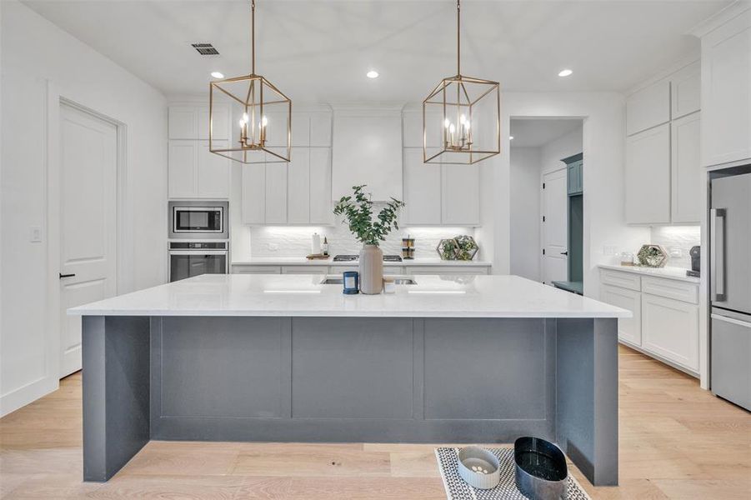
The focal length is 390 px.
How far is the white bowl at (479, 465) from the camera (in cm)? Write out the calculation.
Opposite edges: (478, 446), (478, 489)
Real size ≈ 21.0 cm
Size in the image = 489 - 446 = 43 px
Depth = focal length * real size / size in the image = 390 * 21.0 / 43 = 190.5 cm
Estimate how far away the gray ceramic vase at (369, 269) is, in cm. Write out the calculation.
Opposite edges: (371, 244), (371, 294)
Real size ≈ 28.6 cm
Size in the image = 294 - 244 = 50 px
Depth = focal length * real size / size in the image = 390 * 28.6 / 50 = 223.1 cm
